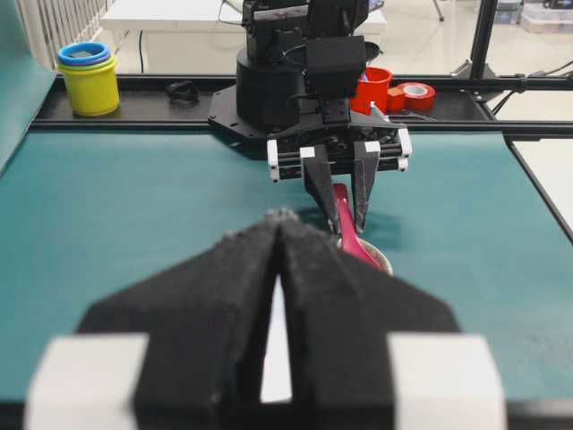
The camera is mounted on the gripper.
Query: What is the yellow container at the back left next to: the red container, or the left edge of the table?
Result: The left edge of the table
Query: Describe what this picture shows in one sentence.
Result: A black robot arm with a two-fingered gripper holds a dark pink utensil over a small round dish on a teal table, while the blurry gripper of the camera's own arm fills the foreground.
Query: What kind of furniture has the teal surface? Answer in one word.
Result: Table
Query: What's the distance between the tape roll @ column 416, row 92 and the red cup @ column 374, row 87? Answer in a sentence.
Result: The distance of the tape roll @ column 416, row 92 from the red cup @ column 374, row 87 is about 9.7 cm.
